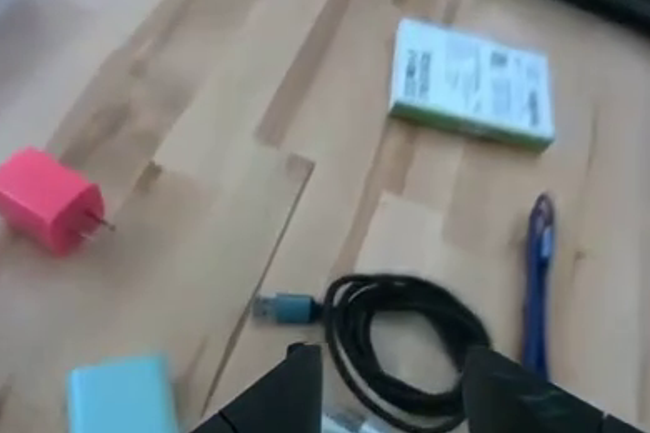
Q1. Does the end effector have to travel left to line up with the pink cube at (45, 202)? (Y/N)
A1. Y.

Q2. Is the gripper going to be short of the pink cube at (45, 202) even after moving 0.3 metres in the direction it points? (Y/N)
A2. N.

